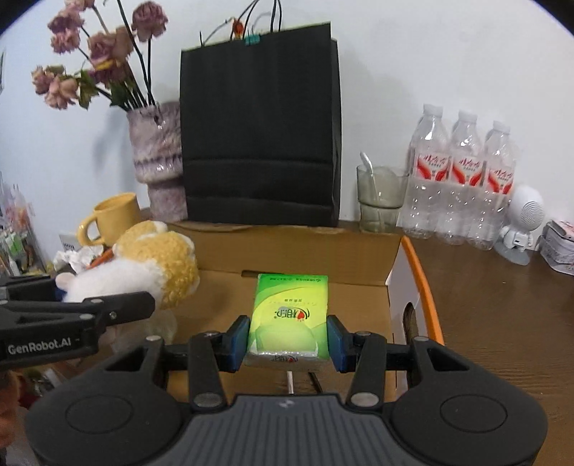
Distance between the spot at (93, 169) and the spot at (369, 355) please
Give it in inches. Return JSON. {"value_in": 35.9}
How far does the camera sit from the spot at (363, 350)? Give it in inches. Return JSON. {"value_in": 3.3}
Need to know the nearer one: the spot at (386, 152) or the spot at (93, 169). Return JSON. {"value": "spot at (386, 152)"}
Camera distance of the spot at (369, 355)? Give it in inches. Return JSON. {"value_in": 3.1}
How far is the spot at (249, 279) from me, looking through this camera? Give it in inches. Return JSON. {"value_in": 13.2}
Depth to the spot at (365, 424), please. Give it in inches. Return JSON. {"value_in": 1.9}
